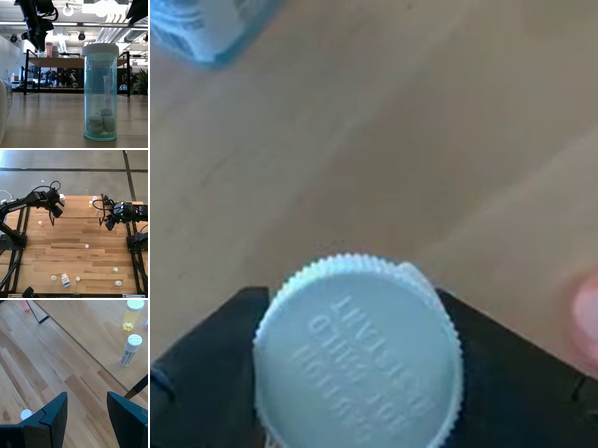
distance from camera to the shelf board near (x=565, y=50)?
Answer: 0.154 m.
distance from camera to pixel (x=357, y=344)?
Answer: 0.084 m.
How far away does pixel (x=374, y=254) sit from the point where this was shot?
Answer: 0.149 m.
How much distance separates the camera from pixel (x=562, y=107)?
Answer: 0.153 m.
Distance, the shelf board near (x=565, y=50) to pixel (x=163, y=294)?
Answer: 0.102 m.
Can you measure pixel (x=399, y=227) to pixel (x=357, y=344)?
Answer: 0.067 m.
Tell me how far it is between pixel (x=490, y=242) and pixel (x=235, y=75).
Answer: 0.066 m.
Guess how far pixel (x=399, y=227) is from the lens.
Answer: 0.149 m.
